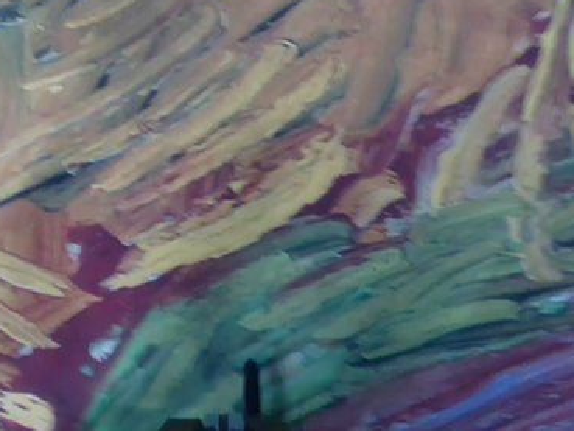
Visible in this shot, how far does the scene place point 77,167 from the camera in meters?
0.270

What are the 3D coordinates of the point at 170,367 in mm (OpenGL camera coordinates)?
(-45, -59, -266)

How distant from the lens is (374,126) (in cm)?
27.0

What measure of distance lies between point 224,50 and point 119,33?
42 millimetres

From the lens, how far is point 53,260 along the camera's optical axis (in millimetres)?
268

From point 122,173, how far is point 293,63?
0.257 ft

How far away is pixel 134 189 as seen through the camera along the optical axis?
26.9 centimetres

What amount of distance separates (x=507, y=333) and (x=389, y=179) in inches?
2.80

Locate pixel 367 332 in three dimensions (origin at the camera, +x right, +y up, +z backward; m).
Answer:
(0.030, -0.044, -0.266)

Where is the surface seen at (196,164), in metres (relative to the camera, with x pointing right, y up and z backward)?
(-0.035, 0.020, -0.269)

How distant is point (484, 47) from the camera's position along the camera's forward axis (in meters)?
0.271

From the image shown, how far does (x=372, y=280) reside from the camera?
267mm

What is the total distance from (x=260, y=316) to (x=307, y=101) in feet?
0.275

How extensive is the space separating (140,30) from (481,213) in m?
0.147

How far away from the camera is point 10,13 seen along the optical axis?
273 millimetres

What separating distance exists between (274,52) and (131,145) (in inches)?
2.59

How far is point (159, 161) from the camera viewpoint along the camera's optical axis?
10.62 inches

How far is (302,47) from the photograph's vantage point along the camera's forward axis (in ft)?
0.890
